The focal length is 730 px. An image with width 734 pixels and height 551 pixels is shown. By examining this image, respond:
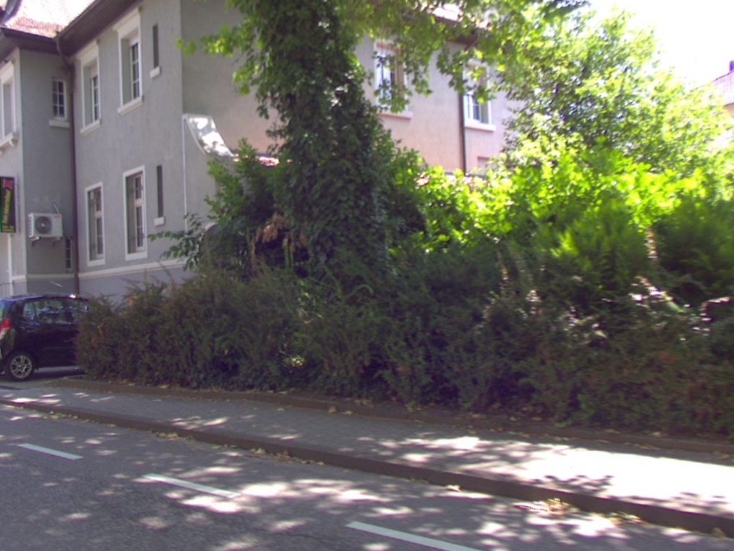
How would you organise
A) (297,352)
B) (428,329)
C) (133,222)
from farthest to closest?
(133,222) > (297,352) > (428,329)

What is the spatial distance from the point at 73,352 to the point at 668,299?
10.1m

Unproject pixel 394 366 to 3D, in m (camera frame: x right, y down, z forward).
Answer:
(0.30, 1.05, 8.83)

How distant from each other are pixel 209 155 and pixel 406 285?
7.70m

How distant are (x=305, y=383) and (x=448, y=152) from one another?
13842 mm

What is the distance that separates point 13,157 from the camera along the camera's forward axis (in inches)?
781

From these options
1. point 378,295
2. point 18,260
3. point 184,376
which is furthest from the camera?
point 18,260

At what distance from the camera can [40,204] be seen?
19621 mm

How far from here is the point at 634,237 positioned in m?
7.49

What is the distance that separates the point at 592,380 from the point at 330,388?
9.30 ft

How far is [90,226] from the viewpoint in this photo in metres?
19.7

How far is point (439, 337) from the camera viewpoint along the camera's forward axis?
26.6ft

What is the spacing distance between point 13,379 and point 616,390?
9916 mm

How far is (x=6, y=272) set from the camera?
2131 cm

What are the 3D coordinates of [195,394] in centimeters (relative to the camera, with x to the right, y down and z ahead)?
(-226, 153, 942)

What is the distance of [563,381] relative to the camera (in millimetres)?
7216

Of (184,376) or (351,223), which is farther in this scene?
(184,376)

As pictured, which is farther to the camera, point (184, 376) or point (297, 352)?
point (184, 376)

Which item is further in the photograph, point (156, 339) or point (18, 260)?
point (18, 260)

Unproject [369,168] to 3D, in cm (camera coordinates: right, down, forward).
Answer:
(1, -129, 917)

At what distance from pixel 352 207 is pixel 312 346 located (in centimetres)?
196

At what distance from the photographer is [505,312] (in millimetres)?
7606

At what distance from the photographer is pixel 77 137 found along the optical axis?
792 inches
